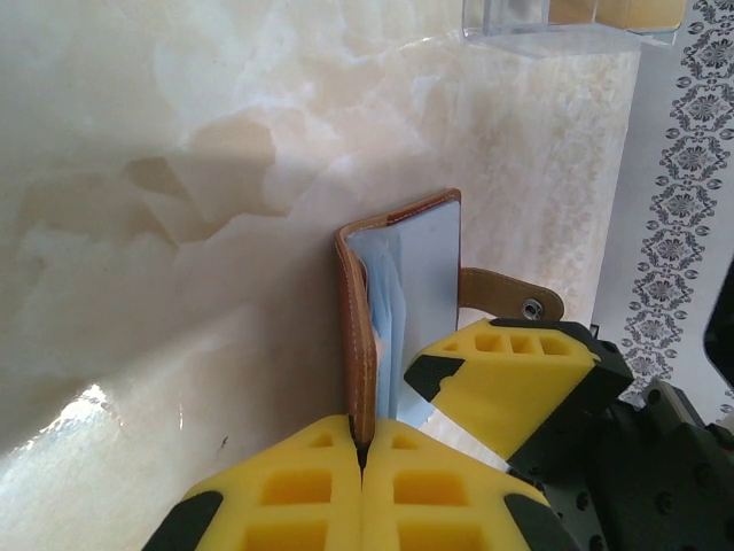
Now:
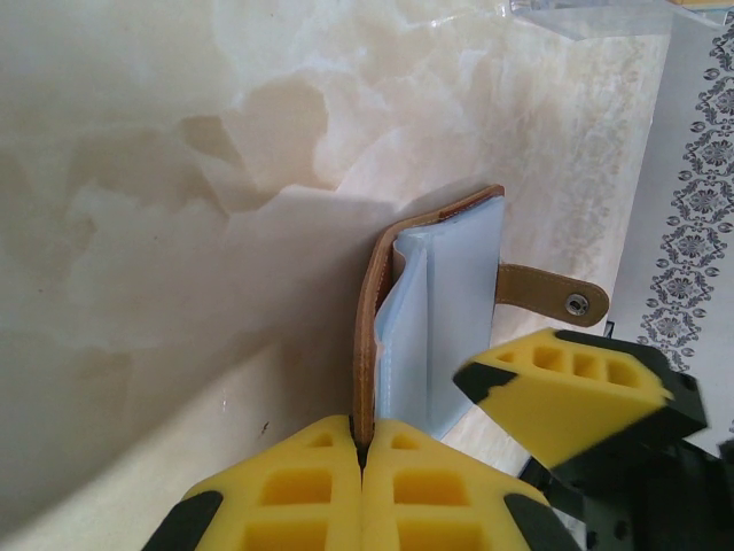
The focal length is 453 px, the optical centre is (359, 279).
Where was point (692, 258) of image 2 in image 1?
[671, 261]
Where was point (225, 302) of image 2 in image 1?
[178, 326]
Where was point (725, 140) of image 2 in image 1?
[699, 146]
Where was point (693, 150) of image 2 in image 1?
[669, 156]
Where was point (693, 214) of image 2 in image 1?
[671, 218]
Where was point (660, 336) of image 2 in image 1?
[643, 339]
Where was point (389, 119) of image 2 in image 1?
[340, 147]
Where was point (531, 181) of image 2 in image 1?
[497, 195]
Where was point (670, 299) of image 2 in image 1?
[652, 301]
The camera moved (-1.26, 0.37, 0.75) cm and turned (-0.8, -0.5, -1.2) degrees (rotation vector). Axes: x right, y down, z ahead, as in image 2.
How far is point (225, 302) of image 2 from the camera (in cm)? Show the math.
In image 1: (178, 326)
Lens distortion: small
Without the rotation = (178, 326) rotated by (0.8, 0.5, 1.2) degrees = (182, 316)
Parallax in x = 182 − 225 = -43 px
Pixels from centre = 182 − 359 = -177 px
Depth = (focal length × move right − pixels from centre × move ahead) / parallax = (453 × (-1.26) − (-177) × 0.75) / (-43) = (-570.78 − (-132.75)) / (-43) = -438.03 / (-43) = 10.2 cm
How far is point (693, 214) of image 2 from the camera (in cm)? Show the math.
In image 1: (671, 218)
Lens distortion: small
Without the rotation = (671, 218) rotated by (0.8, 0.5, 1.2) degrees = (679, 218)
Parallax in x = 679 − 693 = -14 px
Pixels from centre = 679 − 359 = 320 px
Depth = (focal length × move right − pixels from centre × move ahead) / parallax = (453 × (-1.26) − 320 × 0.75) / (-14) = (-570.78 − 240) / (-14) = -810.78 / (-14) = 57.9 cm
